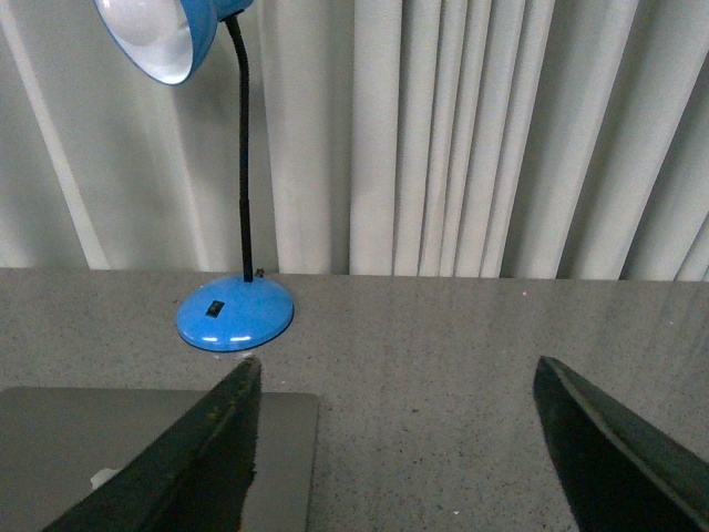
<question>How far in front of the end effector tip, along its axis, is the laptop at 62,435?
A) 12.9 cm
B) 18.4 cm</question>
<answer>B) 18.4 cm</answer>
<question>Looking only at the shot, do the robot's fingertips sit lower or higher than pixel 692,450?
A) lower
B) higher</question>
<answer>B) higher</answer>
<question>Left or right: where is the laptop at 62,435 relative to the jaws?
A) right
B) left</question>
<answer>B) left</answer>
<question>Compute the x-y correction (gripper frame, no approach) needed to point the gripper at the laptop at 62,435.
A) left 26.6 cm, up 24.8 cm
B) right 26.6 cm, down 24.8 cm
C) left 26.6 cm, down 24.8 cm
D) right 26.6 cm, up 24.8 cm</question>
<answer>C) left 26.6 cm, down 24.8 cm</answer>
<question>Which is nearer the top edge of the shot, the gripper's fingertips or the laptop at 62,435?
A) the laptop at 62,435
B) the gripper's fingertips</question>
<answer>B) the gripper's fingertips</answer>
